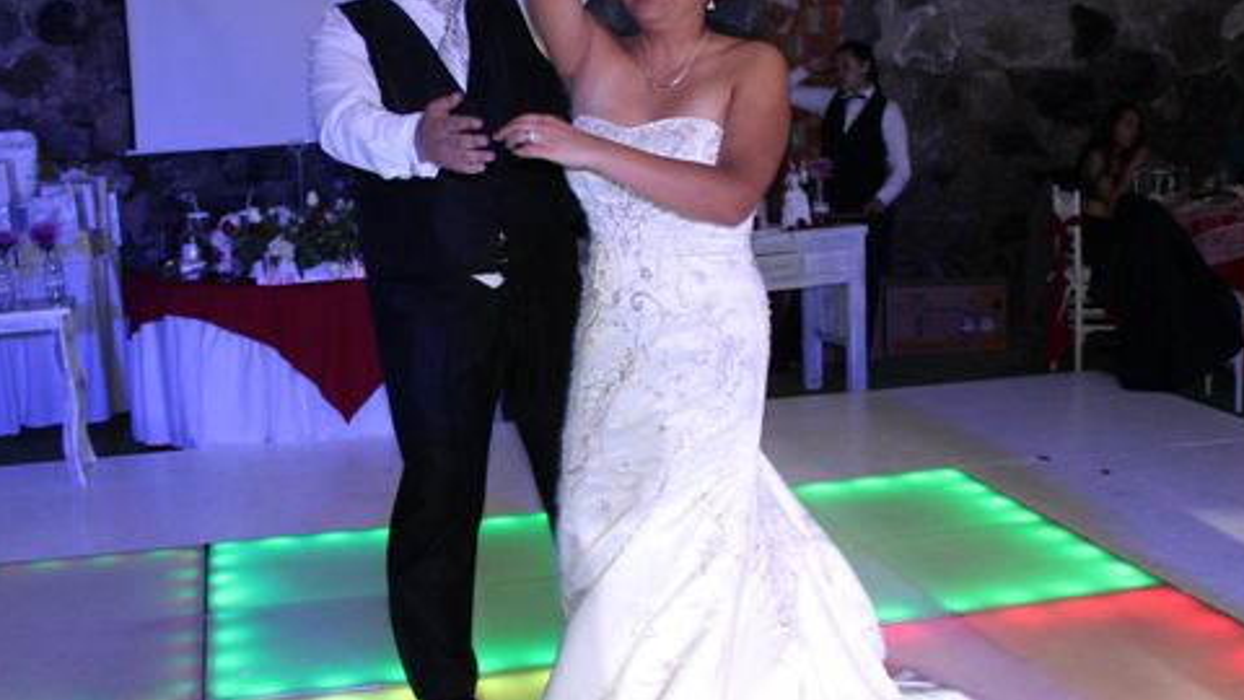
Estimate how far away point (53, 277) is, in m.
6.074
